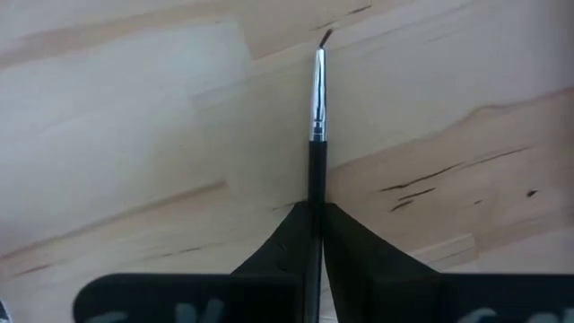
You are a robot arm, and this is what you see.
How far off is the spot at (229, 288) from whoever took this picture, in cm? Return JSON. Answer: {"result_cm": 3.5}
Any idea how far the spot at (163, 150) is from the thin brush at (316, 99), in cm? Return JSON. Answer: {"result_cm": 4.9}
Depth estimate for the thin brush at (316, 99), please. In cm, please. Return JSON. Answer: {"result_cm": 8.6}
Can you tell how far the spot at (107, 133) is from the camera, in cm? Return JSON. Answer: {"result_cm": 8.7}
